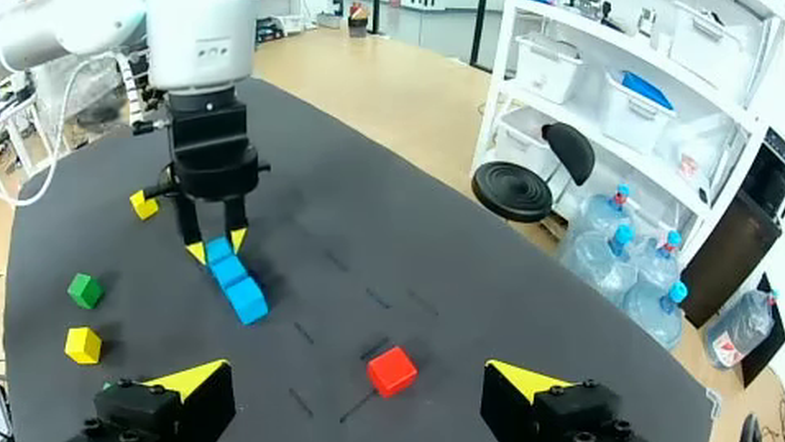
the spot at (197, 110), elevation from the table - 19 centimetres
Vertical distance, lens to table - 30 centimetres
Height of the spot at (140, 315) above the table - 0 centimetres
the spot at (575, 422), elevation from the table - 23 centimetres
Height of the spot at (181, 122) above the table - 19 centimetres
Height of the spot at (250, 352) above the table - 0 centimetres
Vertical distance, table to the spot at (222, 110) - 19 centimetres
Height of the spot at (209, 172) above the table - 15 centimetres
